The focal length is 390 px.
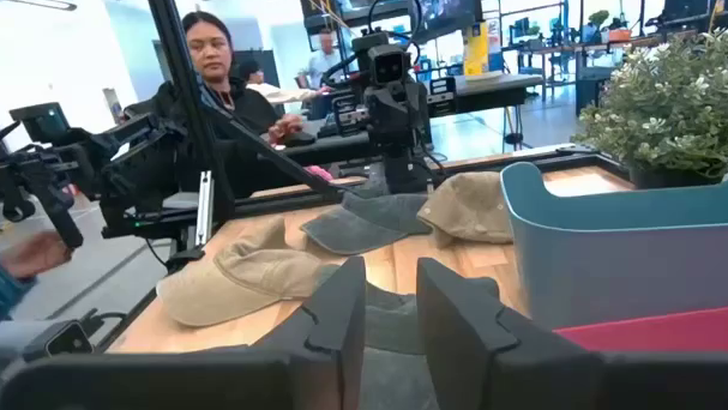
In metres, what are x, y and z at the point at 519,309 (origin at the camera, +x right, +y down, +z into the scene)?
(0.152, 0.102, 0.380)

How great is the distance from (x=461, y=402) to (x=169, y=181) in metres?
1.025

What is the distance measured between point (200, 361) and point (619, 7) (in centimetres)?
529.6

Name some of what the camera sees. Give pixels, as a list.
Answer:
- person (216, 61)

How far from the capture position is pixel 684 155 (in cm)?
39.4

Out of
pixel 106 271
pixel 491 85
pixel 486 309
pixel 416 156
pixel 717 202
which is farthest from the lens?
pixel 106 271

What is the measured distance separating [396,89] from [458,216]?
0.208 m

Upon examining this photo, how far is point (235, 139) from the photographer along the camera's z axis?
78.6 cm

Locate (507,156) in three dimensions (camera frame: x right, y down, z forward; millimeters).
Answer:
(318, -107, 863)

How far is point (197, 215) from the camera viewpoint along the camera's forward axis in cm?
81.2

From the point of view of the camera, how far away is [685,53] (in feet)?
1.330

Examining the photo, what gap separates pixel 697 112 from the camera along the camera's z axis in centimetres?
38.3

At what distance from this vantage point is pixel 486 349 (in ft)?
0.215

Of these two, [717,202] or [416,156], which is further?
[416,156]

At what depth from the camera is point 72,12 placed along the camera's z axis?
382.7 cm

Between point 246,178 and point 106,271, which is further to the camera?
point 106,271

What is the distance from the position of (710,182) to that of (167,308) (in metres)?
0.610

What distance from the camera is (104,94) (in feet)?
13.477
